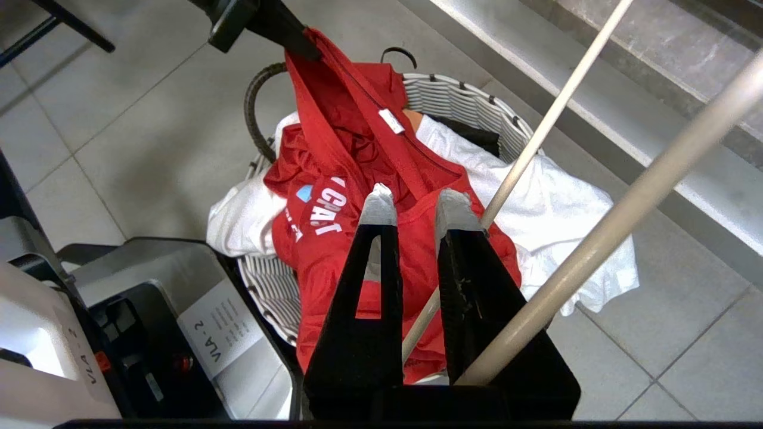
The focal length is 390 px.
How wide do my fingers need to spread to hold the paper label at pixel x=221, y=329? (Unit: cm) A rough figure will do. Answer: 10
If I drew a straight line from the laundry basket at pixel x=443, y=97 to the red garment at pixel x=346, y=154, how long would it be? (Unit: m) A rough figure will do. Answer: 0.17
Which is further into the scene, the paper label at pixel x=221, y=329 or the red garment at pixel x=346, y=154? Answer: paper label
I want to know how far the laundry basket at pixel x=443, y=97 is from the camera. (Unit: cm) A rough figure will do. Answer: 49
